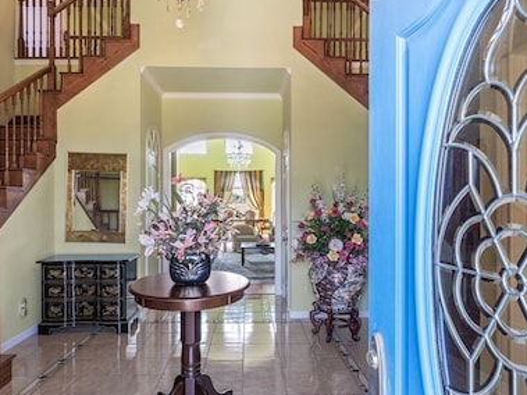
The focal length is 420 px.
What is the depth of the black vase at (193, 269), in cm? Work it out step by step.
Edge pixels: (168, 269), (211, 269)
Physical span: about 26.6 cm
Span in pixels = 211 - 168 = 43 px
Distance = focal length * physical span / span in pixels = 420 * 26.6 / 43 = 259.8 cm
